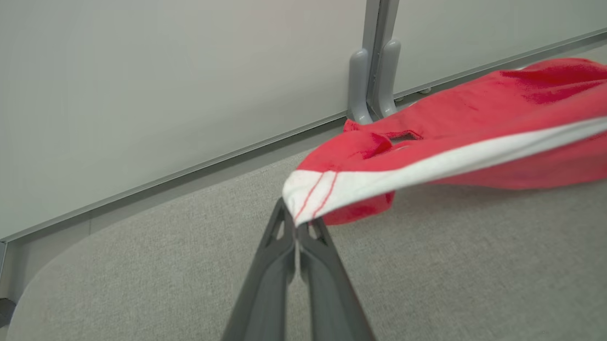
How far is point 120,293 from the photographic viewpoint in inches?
8.75

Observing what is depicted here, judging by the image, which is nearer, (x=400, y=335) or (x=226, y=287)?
(x=400, y=335)

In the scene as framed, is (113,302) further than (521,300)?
Yes

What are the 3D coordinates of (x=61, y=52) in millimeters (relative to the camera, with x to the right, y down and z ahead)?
(-287, -140, 311)

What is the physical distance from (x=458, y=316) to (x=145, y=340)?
0.774ft

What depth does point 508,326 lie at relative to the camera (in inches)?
6.96

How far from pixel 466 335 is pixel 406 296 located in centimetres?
4.5

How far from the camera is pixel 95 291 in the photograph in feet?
0.74

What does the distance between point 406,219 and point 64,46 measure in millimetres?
421

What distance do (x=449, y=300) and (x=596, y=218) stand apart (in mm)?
153

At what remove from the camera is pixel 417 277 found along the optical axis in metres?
0.20

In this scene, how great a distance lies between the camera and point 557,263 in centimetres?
19.6

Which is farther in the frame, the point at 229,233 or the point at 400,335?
the point at 229,233

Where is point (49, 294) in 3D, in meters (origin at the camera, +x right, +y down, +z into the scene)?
(-0.236, 0.115, 0.232)

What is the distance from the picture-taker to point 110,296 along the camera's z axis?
0.22 metres

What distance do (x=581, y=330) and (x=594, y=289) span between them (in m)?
0.04

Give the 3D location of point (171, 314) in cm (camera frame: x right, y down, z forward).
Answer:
(-10.6, 11.6, 20.7)

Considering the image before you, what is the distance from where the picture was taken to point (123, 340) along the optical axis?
0.20 meters

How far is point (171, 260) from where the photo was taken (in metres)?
0.23

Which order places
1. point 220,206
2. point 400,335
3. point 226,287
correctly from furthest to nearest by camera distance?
point 220,206, point 226,287, point 400,335

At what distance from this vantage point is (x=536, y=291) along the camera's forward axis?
187 mm

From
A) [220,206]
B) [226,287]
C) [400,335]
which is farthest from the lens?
[220,206]

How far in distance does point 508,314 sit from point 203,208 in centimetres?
26.9
